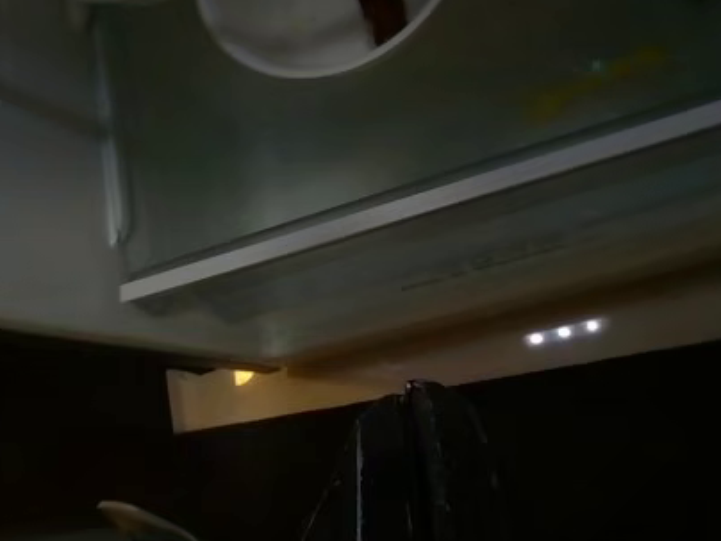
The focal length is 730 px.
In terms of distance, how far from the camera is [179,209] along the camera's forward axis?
492 millimetres

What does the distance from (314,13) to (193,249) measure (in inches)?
6.57

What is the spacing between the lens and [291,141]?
491 mm

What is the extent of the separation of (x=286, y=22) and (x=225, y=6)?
0.038 meters

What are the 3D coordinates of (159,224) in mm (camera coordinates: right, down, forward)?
(-135, -31, 485)

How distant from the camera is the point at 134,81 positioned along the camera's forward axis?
0.503 m

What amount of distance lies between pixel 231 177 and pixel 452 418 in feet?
1.398

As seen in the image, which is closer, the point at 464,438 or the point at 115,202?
the point at 464,438

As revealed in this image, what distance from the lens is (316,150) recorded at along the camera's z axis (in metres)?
0.483

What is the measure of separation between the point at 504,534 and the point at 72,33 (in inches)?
19.17

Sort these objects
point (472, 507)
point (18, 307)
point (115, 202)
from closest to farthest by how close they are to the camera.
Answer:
point (472, 507) < point (18, 307) < point (115, 202)

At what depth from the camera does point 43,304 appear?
0.388 m

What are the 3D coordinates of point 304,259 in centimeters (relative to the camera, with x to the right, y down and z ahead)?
(-3.4, -0.6, 44.1)

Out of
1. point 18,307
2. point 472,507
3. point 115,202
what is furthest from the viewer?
point 115,202

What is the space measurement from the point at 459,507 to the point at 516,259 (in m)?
0.496

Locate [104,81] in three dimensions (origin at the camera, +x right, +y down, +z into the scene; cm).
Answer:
(-17.4, -12.8, 49.2)

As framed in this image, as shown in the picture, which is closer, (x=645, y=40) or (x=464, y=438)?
(x=464, y=438)

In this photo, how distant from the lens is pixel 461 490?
0.080 m

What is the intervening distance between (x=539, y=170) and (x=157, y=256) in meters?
0.248

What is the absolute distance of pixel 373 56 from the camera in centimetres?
36.8

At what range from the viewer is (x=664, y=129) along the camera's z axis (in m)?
0.364

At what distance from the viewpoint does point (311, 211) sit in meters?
0.481

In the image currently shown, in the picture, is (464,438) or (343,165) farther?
(343,165)
